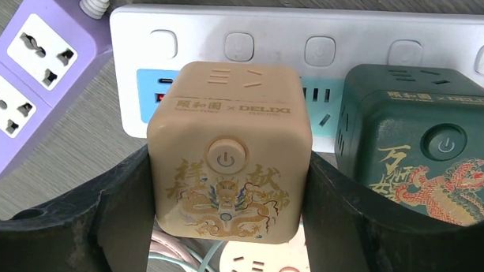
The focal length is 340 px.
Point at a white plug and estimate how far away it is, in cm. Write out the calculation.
Position in the image: (39, 50)
Endpoints: (18, 31), (65, 73)
Span in the image = sqrt((65 - 18)**2 + (73 - 31)**2) = 63 px
Actual span ~ 3.5 cm
Depth = focal length * actual span / span in the image = 340 * 3.5 / 63 = 18.9 cm
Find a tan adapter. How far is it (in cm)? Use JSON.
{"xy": [229, 133], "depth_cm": 11.5}
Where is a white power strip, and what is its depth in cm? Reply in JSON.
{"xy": [317, 40], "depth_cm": 17.4}
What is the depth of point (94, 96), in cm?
23.8
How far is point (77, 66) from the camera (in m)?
0.197
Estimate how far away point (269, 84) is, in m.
0.140
